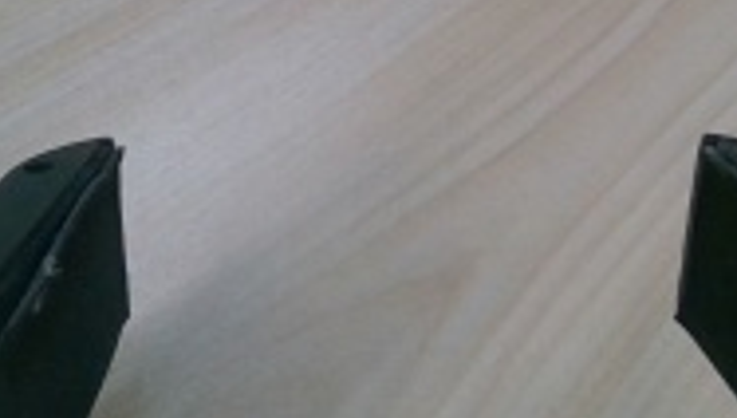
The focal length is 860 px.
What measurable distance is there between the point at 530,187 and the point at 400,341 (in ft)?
0.132

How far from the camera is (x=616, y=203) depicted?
0.165 metres

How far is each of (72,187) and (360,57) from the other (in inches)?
3.41

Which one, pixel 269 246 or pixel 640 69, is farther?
pixel 640 69

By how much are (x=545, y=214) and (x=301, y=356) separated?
54 mm

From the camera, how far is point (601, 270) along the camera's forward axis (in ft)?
0.520

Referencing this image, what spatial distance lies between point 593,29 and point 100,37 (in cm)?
10.1

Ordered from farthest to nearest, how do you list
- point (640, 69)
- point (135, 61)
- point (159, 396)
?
point (640, 69)
point (135, 61)
point (159, 396)

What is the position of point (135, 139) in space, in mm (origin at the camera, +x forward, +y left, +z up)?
(142, 39, 12)

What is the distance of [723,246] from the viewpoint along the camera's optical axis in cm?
9.4

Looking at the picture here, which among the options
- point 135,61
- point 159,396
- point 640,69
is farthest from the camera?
point 640,69

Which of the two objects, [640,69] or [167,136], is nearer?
[167,136]

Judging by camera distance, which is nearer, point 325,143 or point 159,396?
point 159,396

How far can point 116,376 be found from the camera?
127 millimetres

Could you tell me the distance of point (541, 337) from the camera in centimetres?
15.0

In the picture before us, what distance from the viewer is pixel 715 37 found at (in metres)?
0.191

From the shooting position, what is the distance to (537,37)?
0.579 feet

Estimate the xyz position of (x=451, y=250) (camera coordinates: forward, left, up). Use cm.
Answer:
(15.1, -1.4, -0.7)

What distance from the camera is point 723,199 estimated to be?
9.3 cm

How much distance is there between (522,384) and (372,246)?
0.033 m

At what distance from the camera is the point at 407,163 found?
0.156 m

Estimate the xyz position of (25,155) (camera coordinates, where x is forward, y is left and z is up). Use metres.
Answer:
(0.136, 0.056, 0.009)

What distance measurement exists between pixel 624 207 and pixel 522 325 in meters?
0.034
